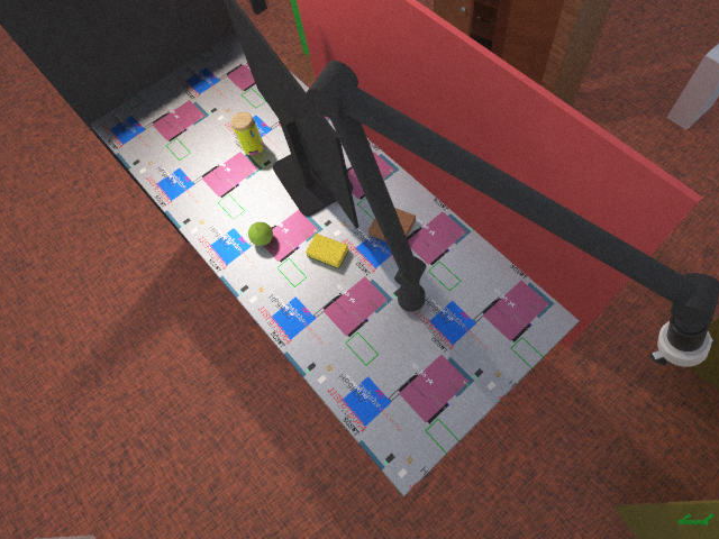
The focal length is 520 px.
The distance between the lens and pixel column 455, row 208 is 2.02 m.
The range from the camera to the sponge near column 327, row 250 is 1.40 m.
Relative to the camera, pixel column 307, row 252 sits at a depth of 1.41 m.
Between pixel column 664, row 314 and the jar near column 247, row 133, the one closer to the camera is the jar near column 247, row 133.
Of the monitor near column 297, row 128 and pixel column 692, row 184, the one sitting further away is pixel column 692, row 184.
